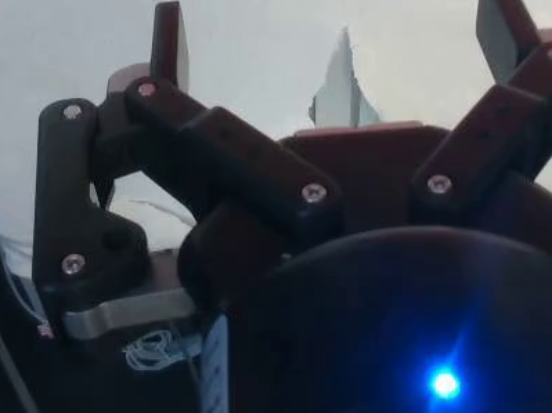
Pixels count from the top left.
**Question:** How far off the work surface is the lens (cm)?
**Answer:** The camera is at 51.8 centimetres.

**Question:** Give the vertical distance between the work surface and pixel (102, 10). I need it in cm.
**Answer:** Its height is 0.0 centimetres.

